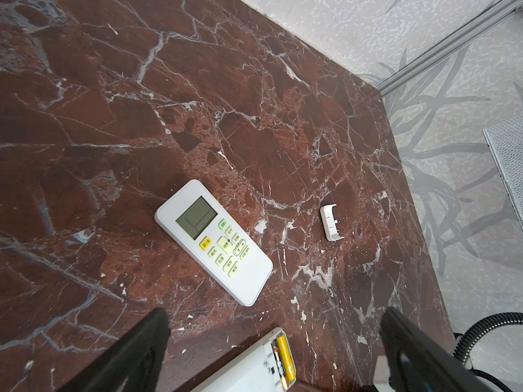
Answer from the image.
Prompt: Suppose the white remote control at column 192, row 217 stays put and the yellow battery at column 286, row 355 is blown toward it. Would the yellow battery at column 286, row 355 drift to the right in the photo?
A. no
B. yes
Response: A

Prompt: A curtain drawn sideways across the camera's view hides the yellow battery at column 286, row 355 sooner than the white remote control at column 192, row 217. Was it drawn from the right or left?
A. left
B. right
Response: B

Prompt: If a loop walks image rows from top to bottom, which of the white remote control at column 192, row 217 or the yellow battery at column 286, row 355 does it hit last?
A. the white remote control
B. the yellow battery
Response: B

